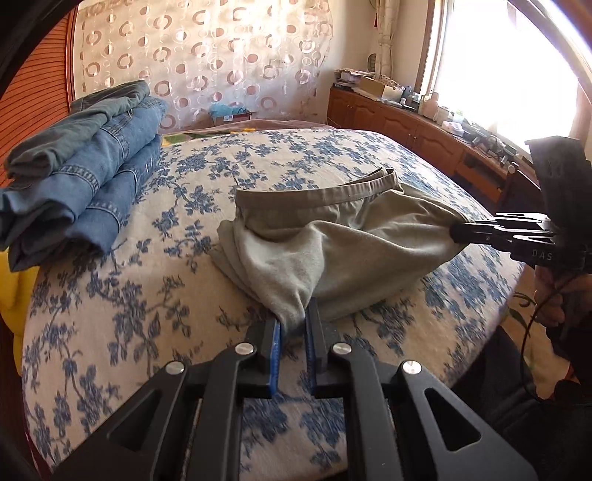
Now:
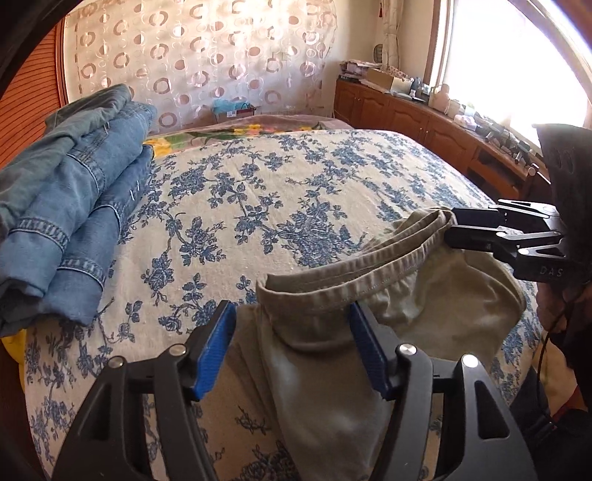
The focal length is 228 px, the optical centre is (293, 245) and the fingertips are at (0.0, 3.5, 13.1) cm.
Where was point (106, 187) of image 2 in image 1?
[128, 158]
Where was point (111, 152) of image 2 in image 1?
[134, 131]
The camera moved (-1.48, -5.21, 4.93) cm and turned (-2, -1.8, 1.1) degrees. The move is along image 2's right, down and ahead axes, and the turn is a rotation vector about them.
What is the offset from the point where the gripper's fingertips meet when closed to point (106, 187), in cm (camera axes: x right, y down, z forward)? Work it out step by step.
Match in image 1: (128, 158)
Lens distortion: too large to triangulate
Depth by eye ≈ 15.6 cm
Right of the camera ≈ -17.8 cm
Down from the camera ≈ -5.5 cm
From the fingertips = (right, down, depth) - fingertips = (-17.8, -5.5, 15.6) - (0.0, 3.5, 13.1) = (-17.8, -9.0, 2.5) cm
Between the fingers? no
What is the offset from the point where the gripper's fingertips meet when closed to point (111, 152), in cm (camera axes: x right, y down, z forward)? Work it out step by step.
Match in image 1: (134, 131)
Lens distortion: noticeable, but triangulation still works here
Corrected for the turn = (134, 131) rotated by (2, 1.8, -1.1) degrees = (140, 126)
Disparity in x = 140 - 111 = 29 px
Pixels from centre = 140 - 293 = -153 px
Depth = (focal length × move right - pixels from centre × move ahead) / disparity = (228 × (-1.48) - (-153) × 4.93) / 29 = (-337.44 - (-754.29)) / 29 = 416.85 / 29 = 14.4 cm
Right of the camera ≈ -16.7 cm
Down from the camera ≈ -8.5 cm
From the fingertips = (right, down, depth) - fingertips = (-16.7, -8.5, 14.4) - (0.0, 3.5, 13.1) = (-16.7, -12.0, 1.3) cm
Between the fingers? no
